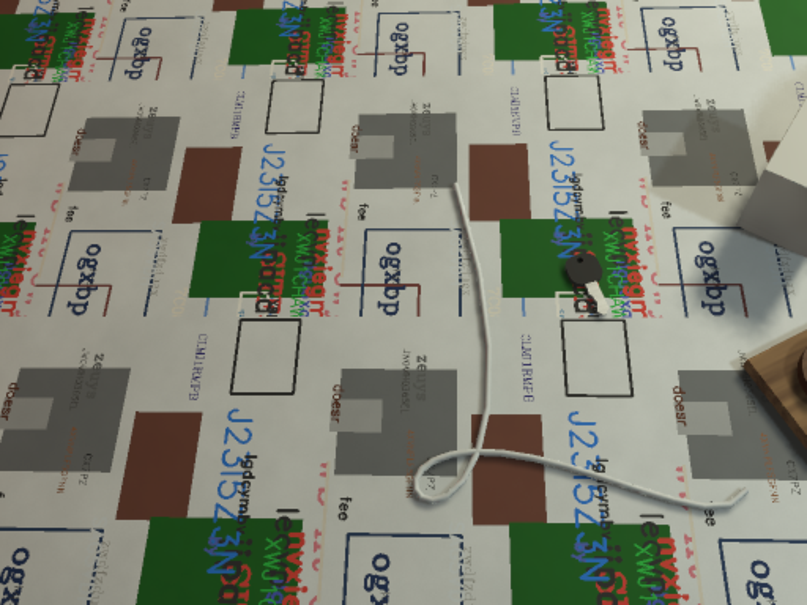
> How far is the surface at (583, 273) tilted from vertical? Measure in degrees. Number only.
90
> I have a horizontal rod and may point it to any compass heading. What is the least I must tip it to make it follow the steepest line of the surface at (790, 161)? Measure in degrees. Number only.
0
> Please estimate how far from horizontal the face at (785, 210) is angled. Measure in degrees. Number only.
90
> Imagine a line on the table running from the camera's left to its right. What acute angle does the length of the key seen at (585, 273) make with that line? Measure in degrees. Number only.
74
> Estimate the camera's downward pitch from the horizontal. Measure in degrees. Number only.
61
